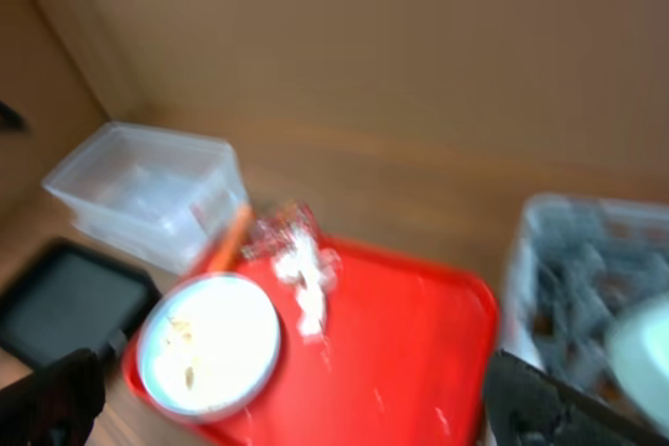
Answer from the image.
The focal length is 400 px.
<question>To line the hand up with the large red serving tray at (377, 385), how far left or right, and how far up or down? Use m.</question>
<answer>0.092m to the right / 0.278m down.</answer>
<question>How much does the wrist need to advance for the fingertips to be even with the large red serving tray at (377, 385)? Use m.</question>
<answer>Around 0.257m.</answer>
